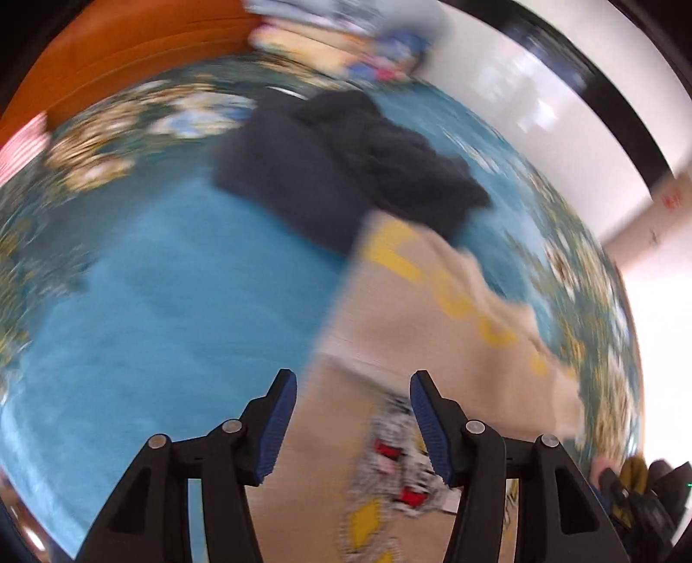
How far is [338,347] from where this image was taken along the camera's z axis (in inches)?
8.22

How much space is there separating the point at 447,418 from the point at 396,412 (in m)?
0.144

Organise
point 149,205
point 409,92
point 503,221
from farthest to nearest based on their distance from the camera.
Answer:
point 409,92 > point 503,221 > point 149,205

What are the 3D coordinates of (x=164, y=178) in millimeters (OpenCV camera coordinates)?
(-240, -164, 253)

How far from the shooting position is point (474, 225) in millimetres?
429

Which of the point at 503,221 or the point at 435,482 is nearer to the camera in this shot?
the point at 435,482

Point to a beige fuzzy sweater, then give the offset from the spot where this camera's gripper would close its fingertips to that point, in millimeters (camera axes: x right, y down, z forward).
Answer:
(436, 312), offset (76, -29, 96)

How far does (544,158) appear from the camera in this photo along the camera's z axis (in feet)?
3.564

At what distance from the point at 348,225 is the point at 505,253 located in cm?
33.5

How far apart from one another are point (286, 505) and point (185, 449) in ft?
0.417

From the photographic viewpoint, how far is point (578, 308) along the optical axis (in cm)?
47.7

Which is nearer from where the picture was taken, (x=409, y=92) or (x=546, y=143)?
(x=409, y=92)

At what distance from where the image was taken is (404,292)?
22.1 cm

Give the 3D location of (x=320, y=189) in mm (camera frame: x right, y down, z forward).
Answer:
(-30, -119, 253)

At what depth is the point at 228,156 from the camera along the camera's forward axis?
0.845 ft

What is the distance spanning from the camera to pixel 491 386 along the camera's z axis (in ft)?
0.725

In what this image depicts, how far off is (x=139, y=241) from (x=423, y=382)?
291 mm

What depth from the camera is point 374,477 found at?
0.179m

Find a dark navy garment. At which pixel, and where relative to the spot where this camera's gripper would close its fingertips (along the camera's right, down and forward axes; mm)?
(346,164), offset (-4, -193, 140)
